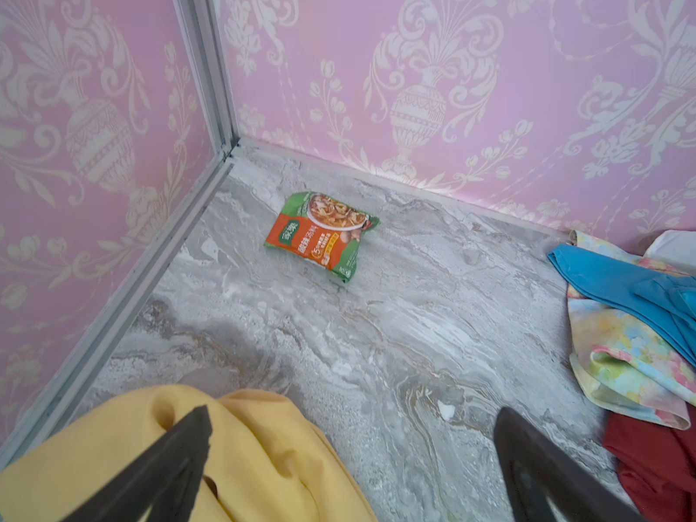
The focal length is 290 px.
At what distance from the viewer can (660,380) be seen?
332 mm

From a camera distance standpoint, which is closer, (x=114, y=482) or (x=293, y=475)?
(x=114, y=482)

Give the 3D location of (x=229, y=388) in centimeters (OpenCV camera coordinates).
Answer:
(-13.0, 13.0, 32.6)

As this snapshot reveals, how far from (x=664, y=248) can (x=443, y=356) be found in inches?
16.99

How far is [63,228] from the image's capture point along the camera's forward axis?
0.313 metres

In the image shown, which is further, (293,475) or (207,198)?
(207,198)

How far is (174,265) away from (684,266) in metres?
0.768

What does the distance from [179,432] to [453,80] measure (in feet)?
1.506

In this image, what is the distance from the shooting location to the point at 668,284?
0.376 m

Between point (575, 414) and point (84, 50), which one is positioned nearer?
point (84, 50)

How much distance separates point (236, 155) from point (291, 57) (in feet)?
0.596

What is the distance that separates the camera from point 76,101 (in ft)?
0.947

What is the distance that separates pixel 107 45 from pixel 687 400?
28.63 inches

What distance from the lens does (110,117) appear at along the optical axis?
329 mm

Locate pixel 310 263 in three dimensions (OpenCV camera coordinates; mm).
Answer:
(-53, 3, 417)

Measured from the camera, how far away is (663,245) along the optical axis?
47.6cm

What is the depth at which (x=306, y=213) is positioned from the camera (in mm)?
438

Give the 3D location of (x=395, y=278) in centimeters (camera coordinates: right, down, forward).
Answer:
(6.8, 2.3, 42.5)

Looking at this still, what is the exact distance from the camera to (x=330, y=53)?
16.13 inches

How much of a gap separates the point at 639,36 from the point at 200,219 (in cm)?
57.6

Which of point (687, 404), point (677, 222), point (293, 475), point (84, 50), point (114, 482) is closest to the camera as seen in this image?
point (114, 482)

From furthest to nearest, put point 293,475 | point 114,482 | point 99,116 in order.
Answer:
1. point 99,116
2. point 293,475
3. point 114,482

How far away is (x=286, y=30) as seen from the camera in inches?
15.81
